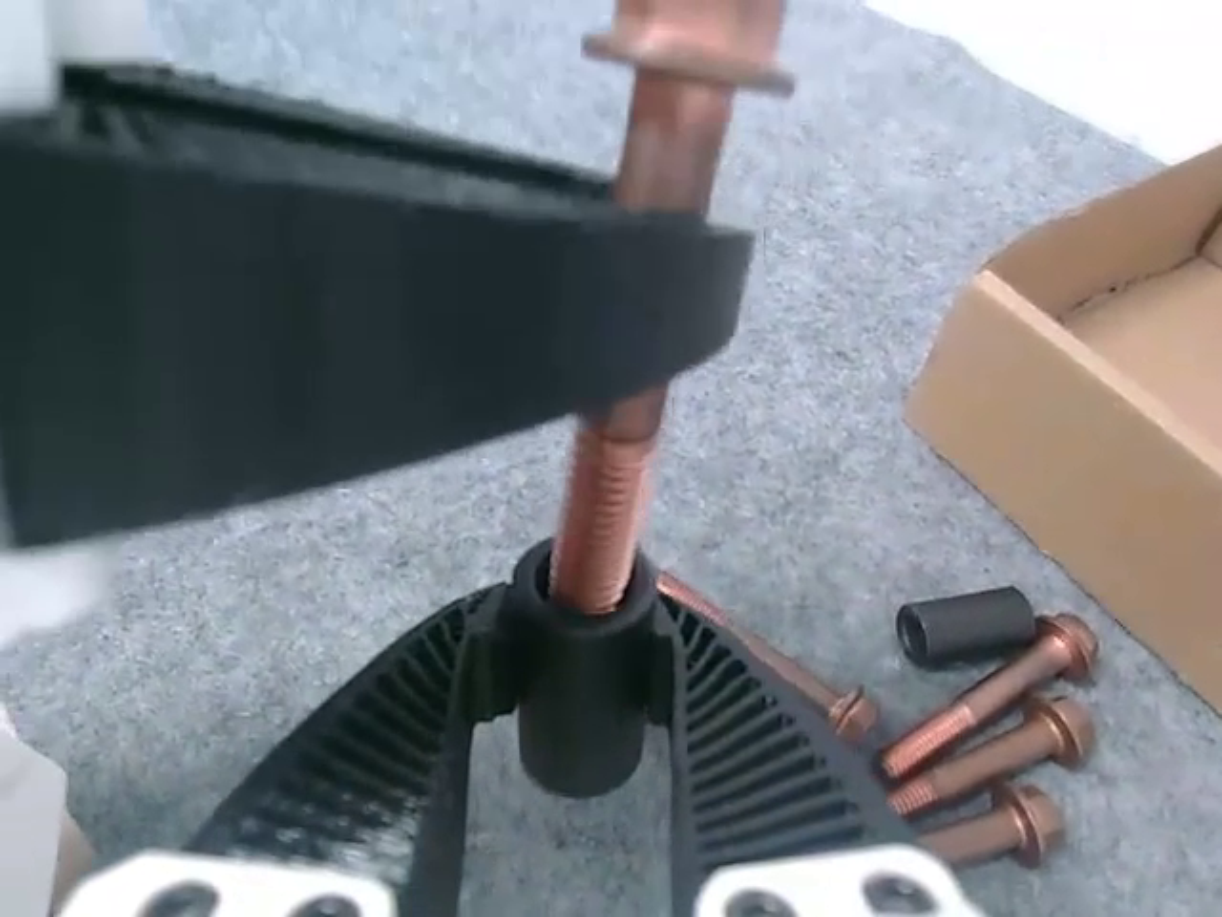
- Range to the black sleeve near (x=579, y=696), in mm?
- 120 millimeters.
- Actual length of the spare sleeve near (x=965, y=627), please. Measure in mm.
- 39 millimeters.
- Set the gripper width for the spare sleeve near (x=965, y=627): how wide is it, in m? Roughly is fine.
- 0.02 meters.
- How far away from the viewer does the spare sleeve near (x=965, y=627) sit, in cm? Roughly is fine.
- 24 centimeters.
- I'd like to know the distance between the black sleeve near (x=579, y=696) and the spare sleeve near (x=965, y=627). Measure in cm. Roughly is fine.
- 16 centimeters.
